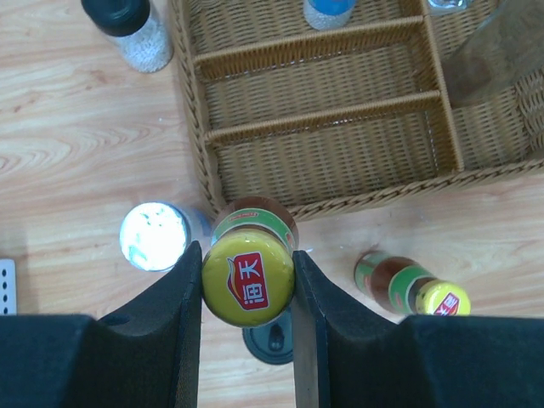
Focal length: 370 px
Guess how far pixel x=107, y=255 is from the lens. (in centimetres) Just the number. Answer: 44.1
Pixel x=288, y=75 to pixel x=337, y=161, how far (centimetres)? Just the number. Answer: 12.1
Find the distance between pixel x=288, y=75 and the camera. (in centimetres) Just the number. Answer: 44.7
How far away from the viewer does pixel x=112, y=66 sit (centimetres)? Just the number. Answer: 45.8
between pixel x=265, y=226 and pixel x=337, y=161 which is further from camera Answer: pixel x=337, y=161
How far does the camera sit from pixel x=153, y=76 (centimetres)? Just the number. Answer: 45.7
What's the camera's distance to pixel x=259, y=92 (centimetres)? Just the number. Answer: 44.6
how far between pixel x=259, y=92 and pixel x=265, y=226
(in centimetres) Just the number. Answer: 34.3
